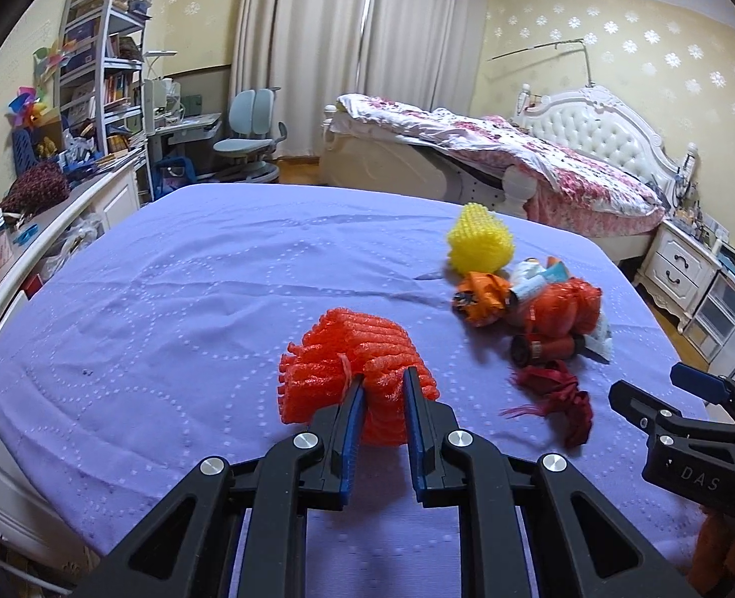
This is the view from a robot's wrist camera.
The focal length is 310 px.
The range from the camera to the surface at <426, 446> is 7 cm.
Straight-line distance, the surface at <501, 327> to the surface at <371, 520>: 18 cm.
Seen from the camera, the surface at <371, 520> lies at a depth of 12 cm.
In the real scene, the surface at <293, 100> and the surface at <410, 85> are separated by 116 cm, point to point.
With the surface at <501, 327> set to zero depth, the surface at <490, 197> sits at 57 cm.
The Euclidean distance from the surface at <451, 46> to the surface at <426, 446> measures 356 cm.
The surface at <293, 100> sits 227 cm from the camera.
